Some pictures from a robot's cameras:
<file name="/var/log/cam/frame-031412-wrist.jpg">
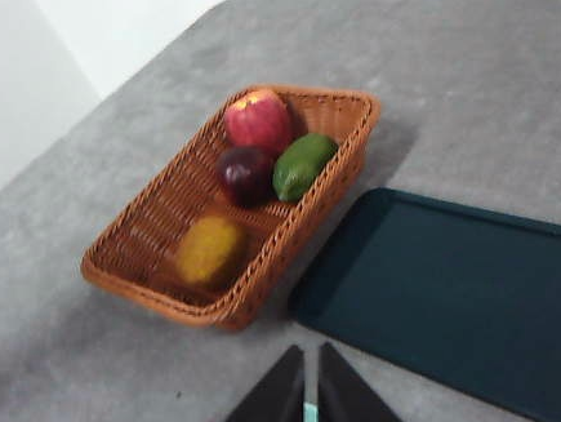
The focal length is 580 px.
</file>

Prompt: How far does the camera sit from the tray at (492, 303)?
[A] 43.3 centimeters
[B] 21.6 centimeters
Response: [A]

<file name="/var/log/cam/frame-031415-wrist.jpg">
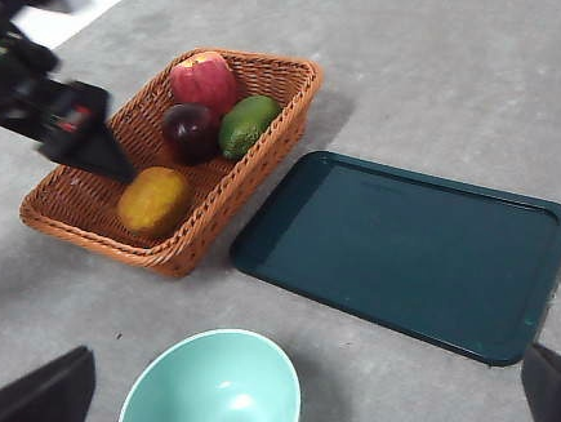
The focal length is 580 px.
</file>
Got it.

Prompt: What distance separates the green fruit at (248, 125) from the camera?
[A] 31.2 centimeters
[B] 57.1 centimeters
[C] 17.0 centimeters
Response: [B]

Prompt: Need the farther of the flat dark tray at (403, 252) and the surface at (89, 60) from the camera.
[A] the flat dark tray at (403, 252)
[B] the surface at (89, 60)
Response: [B]

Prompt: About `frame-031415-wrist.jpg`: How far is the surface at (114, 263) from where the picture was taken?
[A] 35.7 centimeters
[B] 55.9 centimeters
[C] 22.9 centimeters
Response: [B]

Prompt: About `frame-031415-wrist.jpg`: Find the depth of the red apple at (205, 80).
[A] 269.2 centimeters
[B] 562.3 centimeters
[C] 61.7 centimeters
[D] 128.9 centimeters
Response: [C]

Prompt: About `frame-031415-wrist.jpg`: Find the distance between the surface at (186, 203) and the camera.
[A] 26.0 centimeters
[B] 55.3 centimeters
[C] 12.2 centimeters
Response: [B]

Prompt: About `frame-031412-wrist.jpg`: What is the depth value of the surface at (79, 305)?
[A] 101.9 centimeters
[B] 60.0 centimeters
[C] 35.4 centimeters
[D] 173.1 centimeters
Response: [B]

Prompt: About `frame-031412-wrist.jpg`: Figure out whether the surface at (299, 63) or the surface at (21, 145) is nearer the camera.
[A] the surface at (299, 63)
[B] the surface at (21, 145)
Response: [A]

